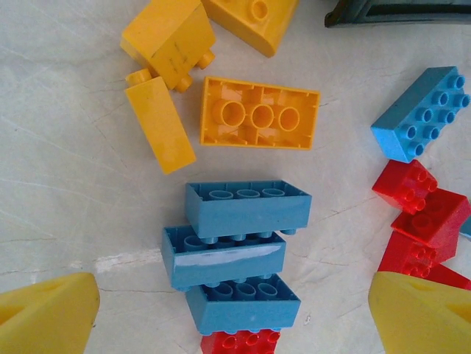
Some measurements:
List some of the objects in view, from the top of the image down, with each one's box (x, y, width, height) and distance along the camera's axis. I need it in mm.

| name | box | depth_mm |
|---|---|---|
| yellow toy brick | [121, 0, 95, 92] | 112 |
| yellow toy brick | [202, 0, 97, 58] | 137 |
| blue toy brick | [371, 66, 99, 97] | 189 |
| yellow toy brick | [125, 69, 71, 105] | 115 |
| yellow toy brick | [200, 77, 120, 73] | 143 |
| red toy brick | [372, 160, 66, 55] | 202 |
| blue toy brick | [185, 180, 126, 63] | 144 |
| red toy brick | [392, 189, 79, 59] | 213 |
| blue toy brick | [460, 217, 11, 23] | 262 |
| blue toy brick | [161, 226, 125, 65] | 142 |
| red toy brick | [378, 232, 59, 46] | 230 |
| red toy brick | [425, 265, 46, 25] | 262 |
| blue toy brick | [185, 274, 116, 62] | 165 |

